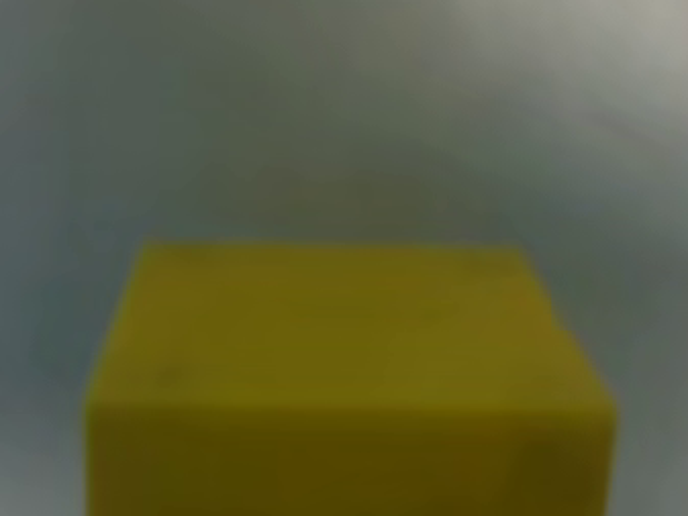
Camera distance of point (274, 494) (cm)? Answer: Around 9.4 centimeters.
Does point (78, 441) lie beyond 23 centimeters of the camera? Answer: nope
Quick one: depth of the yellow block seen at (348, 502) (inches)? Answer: It's roughly 3.7 inches from the lens.
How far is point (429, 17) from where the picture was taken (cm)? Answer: About 14.7 centimeters from the camera.
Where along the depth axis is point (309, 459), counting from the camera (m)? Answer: Roughly 0.094 meters from the viewpoint.
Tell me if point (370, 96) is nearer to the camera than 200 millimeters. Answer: yep
